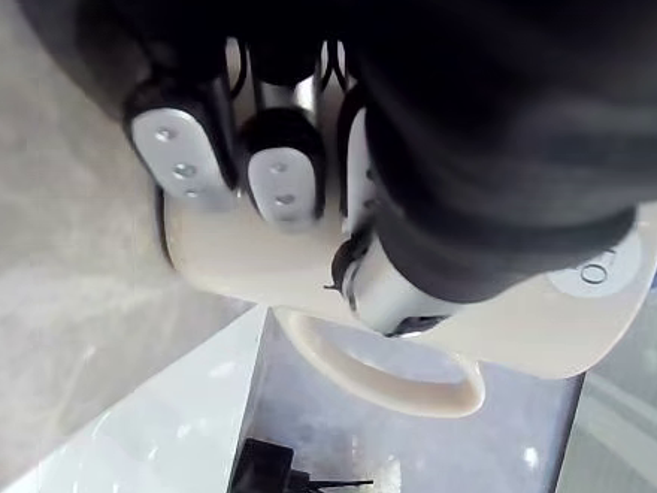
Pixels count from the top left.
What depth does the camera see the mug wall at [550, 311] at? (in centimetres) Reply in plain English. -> 11.7 centimetres from the camera.
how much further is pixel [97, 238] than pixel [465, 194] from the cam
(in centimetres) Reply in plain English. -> The gap is 5.6 centimetres.
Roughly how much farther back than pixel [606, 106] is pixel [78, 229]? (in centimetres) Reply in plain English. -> Pixel [78, 229] is farther by 6.4 centimetres.
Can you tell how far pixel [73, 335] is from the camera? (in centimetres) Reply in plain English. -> Roughly 12.8 centimetres from the viewpoint.
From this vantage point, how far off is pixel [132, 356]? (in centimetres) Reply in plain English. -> Somewhere near 14.5 centimetres.
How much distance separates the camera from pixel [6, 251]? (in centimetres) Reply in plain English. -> The depth is 10.5 centimetres.
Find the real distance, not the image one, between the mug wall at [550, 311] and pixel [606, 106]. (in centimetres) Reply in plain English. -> About 8.0 centimetres apart.
